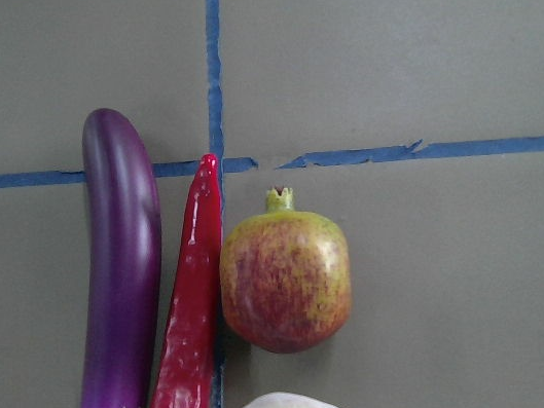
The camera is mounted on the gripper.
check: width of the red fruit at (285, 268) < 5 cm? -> Nope.
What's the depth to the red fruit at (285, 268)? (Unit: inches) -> 8.0 in.
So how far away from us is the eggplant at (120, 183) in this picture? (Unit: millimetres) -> 247 mm.
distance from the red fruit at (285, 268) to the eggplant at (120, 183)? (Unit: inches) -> 4.1 in.
